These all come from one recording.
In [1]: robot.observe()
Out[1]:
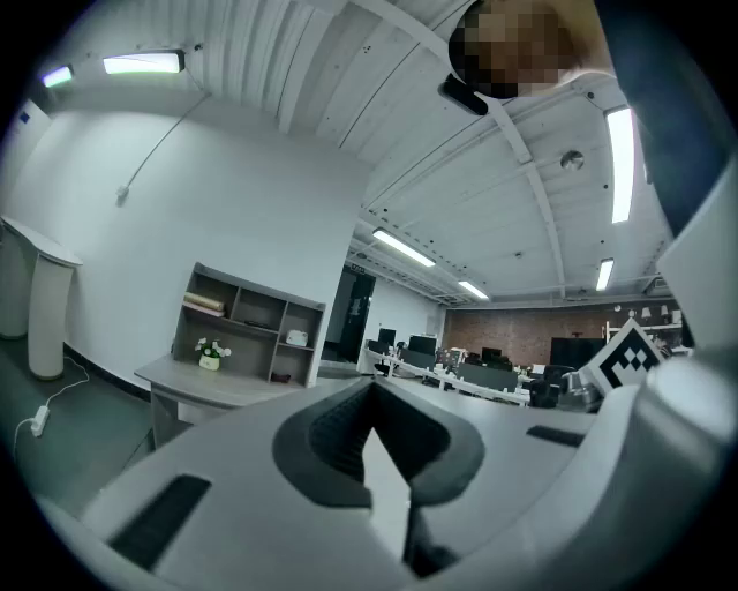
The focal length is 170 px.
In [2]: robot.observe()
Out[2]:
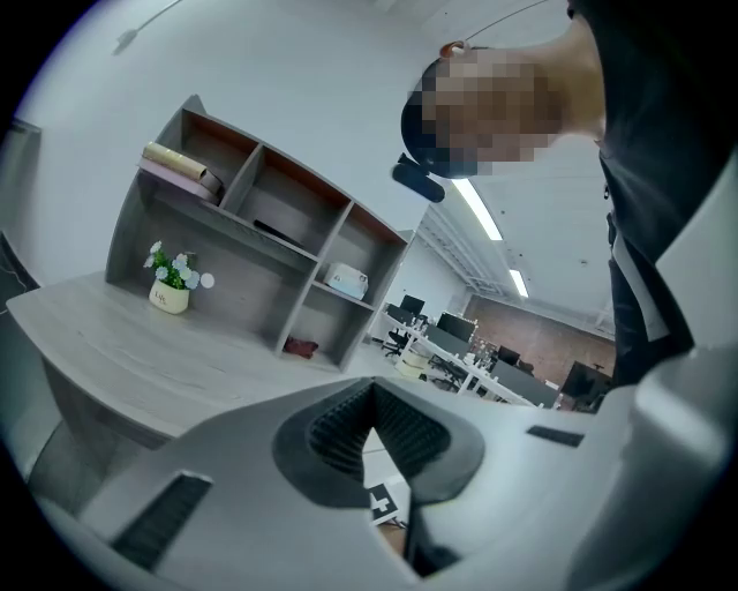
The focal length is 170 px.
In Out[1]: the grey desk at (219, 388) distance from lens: 0.59 metres
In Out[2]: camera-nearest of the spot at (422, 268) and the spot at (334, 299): The spot at (334, 299)
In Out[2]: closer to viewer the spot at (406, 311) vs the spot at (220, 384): The spot at (220, 384)
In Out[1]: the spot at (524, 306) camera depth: 3.26 metres
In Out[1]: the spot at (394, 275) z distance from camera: 3.86 metres
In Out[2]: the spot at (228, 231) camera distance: 0.38 metres
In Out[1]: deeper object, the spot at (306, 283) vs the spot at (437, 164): The spot at (437, 164)
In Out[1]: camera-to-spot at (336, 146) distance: 1.23 metres
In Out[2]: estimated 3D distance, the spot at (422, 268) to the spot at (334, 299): 3.15 metres
